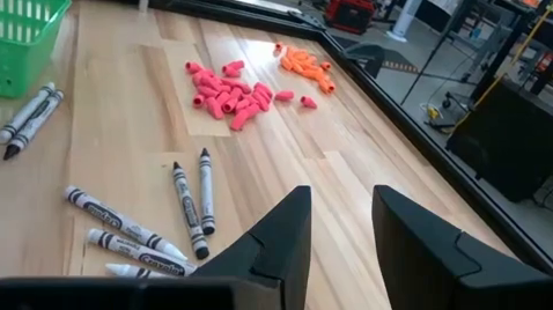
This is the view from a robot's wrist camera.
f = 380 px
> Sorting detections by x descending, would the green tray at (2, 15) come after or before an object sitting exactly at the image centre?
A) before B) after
B
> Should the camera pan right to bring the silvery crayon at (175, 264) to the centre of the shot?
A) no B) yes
A
